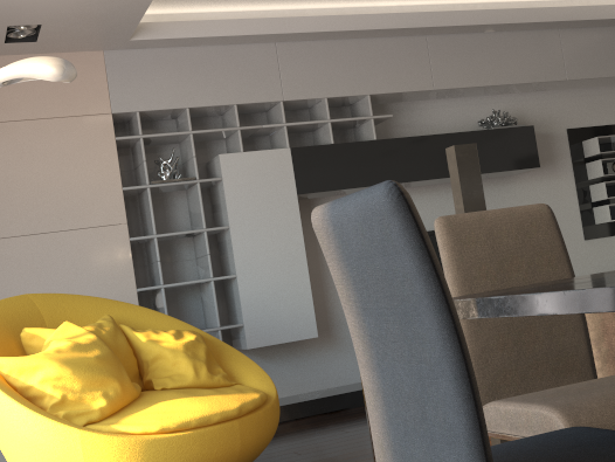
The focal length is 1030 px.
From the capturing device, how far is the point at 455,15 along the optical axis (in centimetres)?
720

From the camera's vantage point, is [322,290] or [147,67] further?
[322,290]

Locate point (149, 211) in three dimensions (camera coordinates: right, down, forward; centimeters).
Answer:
(-100, -13, 665)

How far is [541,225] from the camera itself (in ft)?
9.13

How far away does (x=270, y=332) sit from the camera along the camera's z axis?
6764mm

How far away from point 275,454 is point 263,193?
6.65 feet

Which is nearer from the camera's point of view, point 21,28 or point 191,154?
point 21,28

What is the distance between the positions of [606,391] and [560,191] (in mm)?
5893

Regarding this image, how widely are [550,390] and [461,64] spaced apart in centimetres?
519

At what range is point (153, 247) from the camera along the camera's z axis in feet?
21.8

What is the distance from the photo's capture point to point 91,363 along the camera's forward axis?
443 centimetres

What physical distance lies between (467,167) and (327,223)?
2168mm

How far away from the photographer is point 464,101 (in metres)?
7.83

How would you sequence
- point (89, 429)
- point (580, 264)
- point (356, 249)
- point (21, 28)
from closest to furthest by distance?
point (356, 249) → point (89, 429) → point (21, 28) → point (580, 264)

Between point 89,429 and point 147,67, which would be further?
point 147,67

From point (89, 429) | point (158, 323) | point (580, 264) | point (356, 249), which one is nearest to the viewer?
point (356, 249)

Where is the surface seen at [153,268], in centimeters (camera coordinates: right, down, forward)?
(-98, 24, 674)

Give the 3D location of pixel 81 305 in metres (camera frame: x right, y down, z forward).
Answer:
(-1.12, 0.37, 5.25)

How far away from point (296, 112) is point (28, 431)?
3800 millimetres

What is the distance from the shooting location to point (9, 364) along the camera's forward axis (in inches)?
168

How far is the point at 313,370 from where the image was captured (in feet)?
23.7

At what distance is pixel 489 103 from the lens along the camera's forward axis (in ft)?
25.9

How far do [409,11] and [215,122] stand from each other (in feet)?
5.16
